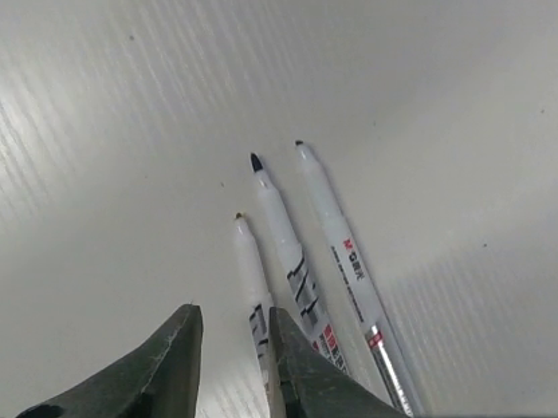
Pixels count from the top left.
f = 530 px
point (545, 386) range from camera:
204 mm
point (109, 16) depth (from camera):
186 mm
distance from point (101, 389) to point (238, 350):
114 mm
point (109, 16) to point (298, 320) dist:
128 mm
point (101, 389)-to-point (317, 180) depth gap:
108 mm
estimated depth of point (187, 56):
189 mm
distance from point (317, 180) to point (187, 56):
63 mm
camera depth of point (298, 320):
193 mm
